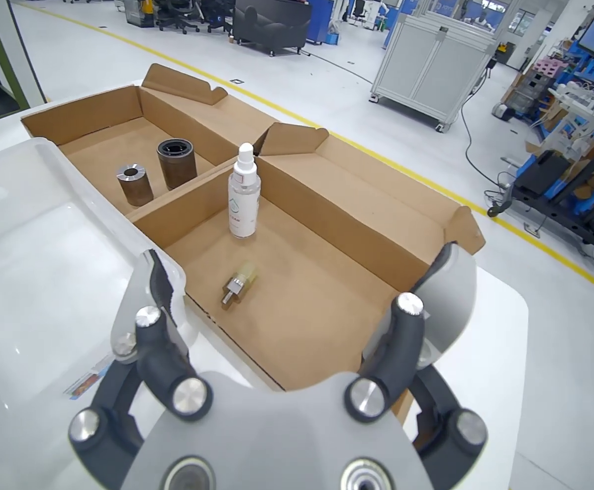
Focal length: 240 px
How far does the spot at <514, 409> lie from the point of view of this shot?
0.28 metres.

What's the camera's distance to the spot at <362, 130>?
2.15 metres.

Give me the depth of the spot at <538, 245>.
1.60 metres.

Estimate the distance from the camera to the spot at <190, 314>.
0.27 metres.

So how far away from us is the spot at <295, 270> in this picture?
0.34 metres.

